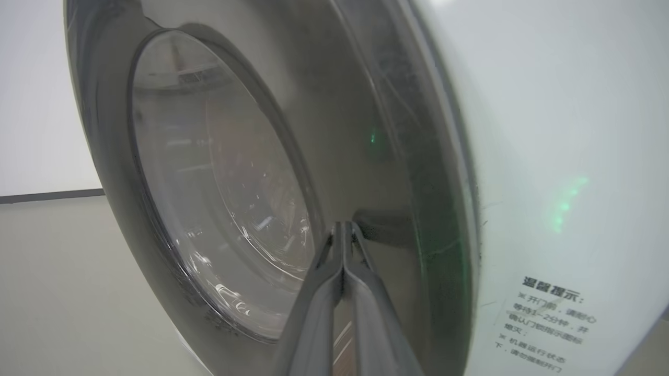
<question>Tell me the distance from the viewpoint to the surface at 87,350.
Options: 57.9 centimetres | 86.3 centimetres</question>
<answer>57.9 centimetres</answer>
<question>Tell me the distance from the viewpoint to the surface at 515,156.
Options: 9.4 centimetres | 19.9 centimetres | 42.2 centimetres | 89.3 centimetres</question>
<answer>9.4 centimetres</answer>
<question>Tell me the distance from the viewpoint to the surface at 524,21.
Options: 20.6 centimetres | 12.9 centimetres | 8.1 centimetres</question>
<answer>8.1 centimetres</answer>
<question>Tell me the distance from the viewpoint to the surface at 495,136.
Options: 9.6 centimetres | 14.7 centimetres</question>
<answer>9.6 centimetres</answer>
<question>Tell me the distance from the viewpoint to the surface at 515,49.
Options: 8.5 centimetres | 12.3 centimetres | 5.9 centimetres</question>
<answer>8.5 centimetres</answer>
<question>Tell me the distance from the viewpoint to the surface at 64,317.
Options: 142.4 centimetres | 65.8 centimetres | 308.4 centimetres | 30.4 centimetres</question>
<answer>65.8 centimetres</answer>
